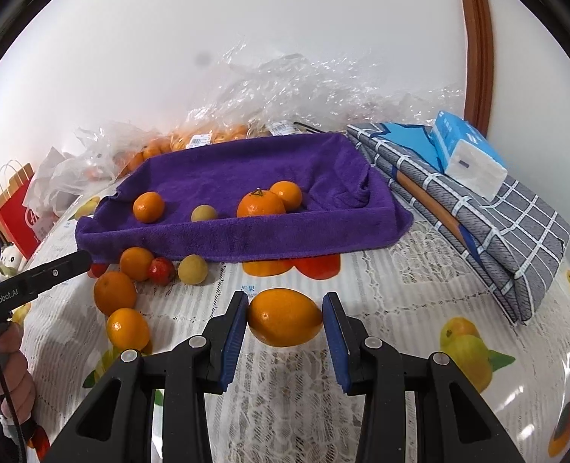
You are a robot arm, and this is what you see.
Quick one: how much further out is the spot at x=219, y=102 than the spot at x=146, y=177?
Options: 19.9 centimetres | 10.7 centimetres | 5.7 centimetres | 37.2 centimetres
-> 10.7 centimetres
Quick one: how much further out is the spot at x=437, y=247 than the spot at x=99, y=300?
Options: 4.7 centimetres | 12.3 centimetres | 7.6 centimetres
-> 4.7 centimetres
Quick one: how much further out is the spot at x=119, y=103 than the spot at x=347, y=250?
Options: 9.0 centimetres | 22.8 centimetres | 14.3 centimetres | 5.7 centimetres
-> 22.8 centimetres
